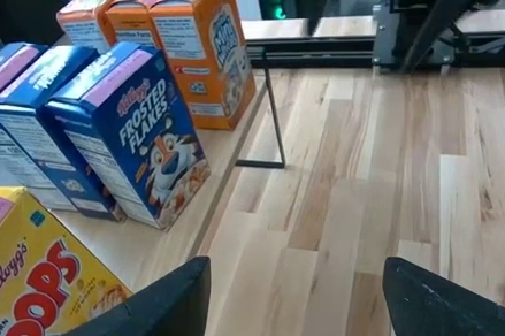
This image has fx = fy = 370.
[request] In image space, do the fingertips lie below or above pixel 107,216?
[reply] below
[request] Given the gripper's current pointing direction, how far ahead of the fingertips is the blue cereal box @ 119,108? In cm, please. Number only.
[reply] 14.0
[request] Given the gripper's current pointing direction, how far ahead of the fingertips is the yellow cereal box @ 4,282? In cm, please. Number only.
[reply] 5.2
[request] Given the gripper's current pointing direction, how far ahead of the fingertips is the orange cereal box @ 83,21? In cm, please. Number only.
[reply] 24.8
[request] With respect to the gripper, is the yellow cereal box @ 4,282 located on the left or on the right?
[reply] left
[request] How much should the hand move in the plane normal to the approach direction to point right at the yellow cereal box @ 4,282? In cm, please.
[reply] 13.2 left and 3.4 down
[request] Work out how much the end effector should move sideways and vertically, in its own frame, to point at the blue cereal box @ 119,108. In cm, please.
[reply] 10.3 left and 3.6 up
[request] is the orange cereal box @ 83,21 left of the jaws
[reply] yes
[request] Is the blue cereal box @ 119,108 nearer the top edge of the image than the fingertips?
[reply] yes
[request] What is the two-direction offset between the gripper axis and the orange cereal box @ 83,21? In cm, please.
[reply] 16.6 left and 9.9 up
